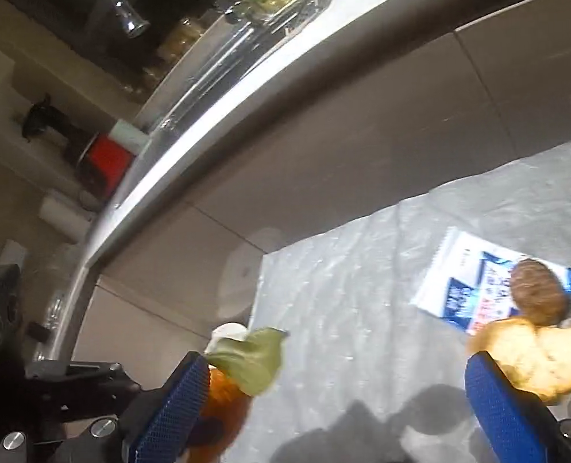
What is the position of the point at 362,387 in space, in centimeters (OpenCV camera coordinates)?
(5.8, 12.1, 25.2)

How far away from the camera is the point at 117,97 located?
1.220m

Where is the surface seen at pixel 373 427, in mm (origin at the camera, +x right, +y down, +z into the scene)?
(61, 143, 226)

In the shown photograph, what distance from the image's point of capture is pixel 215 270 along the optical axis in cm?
73.8

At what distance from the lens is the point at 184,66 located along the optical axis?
998 mm

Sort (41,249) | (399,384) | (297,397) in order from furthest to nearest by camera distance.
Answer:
(41,249)
(297,397)
(399,384)

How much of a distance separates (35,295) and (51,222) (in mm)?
298

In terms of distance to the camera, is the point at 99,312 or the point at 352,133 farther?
the point at 99,312

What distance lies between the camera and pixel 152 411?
8.1 centimetres

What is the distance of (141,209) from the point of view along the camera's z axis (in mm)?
582

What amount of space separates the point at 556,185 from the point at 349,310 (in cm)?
20.7

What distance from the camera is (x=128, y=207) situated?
0.631 m

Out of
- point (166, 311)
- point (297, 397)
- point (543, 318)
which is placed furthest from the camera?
point (166, 311)

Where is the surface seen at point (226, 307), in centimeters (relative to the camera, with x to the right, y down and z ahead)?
(-15.8, 19.8, 91.3)

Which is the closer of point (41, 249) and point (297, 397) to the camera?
point (297, 397)

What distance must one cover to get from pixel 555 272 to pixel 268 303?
30.3cm

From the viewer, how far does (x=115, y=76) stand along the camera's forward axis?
121.9 cm

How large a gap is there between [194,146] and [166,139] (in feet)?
2.189

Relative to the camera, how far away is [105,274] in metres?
0.895

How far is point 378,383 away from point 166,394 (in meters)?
0.199

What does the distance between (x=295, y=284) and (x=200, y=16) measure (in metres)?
1.021

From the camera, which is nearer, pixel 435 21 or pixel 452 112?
pixel 435 21

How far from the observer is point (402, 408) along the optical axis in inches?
8.57
